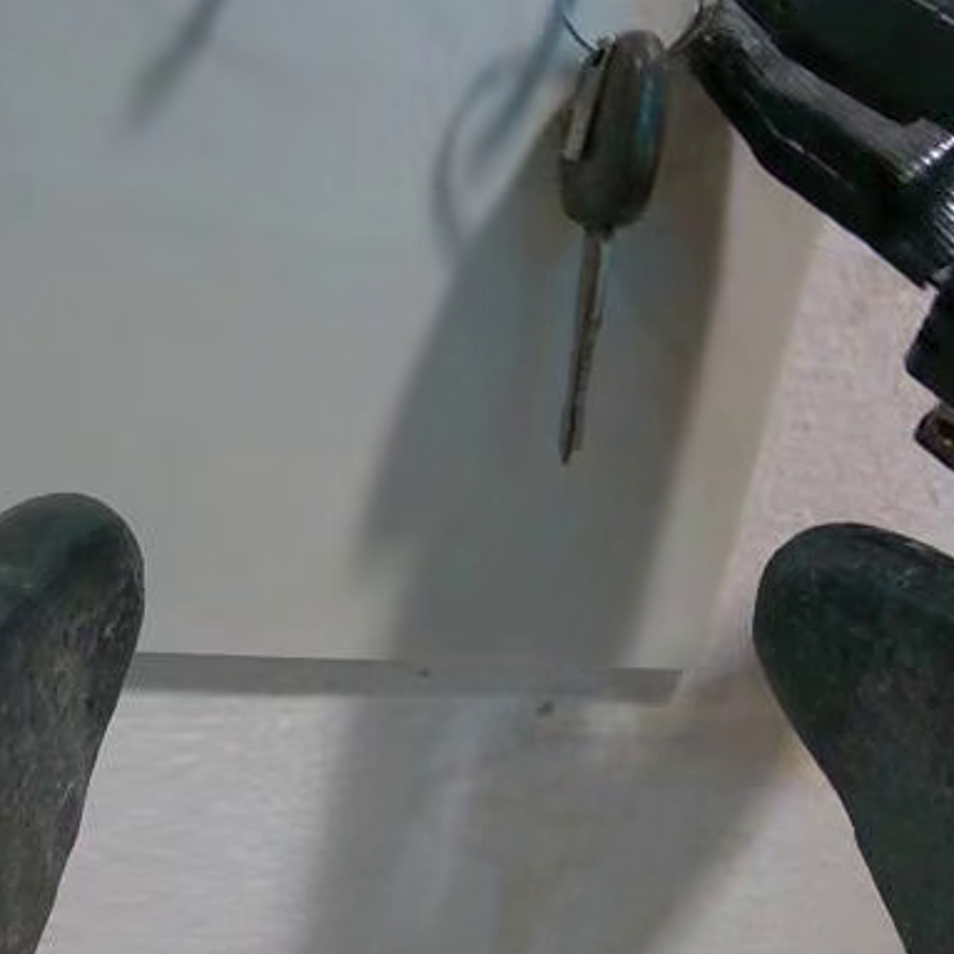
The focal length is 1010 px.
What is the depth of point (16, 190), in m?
0.185
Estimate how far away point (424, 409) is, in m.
0.213
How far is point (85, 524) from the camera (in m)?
0.091
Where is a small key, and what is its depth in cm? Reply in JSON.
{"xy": [616, 105], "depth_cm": 18.7}
